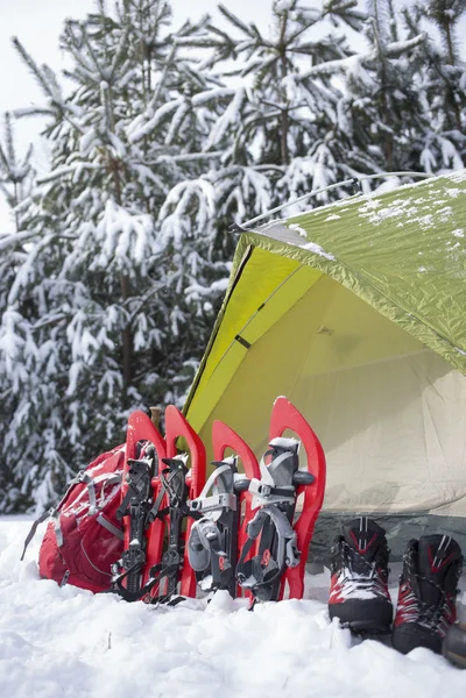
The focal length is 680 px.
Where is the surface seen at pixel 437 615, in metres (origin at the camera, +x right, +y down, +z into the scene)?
(0.54, 0.71, 1.82)

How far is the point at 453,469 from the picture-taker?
2986mm

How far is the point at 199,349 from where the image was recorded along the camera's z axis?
6.67m

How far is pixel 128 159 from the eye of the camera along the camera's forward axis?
6465mm

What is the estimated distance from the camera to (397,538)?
115 inches

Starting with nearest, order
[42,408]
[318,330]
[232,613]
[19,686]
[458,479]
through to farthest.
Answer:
[19,686] → [232,613] → [458,479] → [318,330] → [42,408]

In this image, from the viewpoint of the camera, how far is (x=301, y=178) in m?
6.24

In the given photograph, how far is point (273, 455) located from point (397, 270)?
772 mm

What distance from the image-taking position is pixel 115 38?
7613mm

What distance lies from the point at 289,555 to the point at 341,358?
1.43 meters

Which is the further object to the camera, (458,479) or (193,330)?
(193,330)

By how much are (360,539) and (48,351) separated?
15.4 ft

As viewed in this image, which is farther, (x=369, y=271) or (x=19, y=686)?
(x=369, y=271)

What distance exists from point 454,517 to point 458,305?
3.72 feet

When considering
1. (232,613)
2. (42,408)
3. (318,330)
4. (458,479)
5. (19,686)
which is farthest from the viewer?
(42,408)

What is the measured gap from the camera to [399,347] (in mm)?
3289

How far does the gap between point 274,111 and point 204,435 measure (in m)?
4.12

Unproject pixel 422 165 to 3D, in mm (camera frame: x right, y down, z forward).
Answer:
(1804, -1749, 6504)

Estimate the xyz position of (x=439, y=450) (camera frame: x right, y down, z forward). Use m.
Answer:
(0.93, 0.46, 3.05)

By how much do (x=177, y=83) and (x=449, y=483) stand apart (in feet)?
19.2

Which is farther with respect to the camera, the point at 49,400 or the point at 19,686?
the point at 49,400

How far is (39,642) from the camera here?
76.7 inches

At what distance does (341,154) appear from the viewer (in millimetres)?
6465
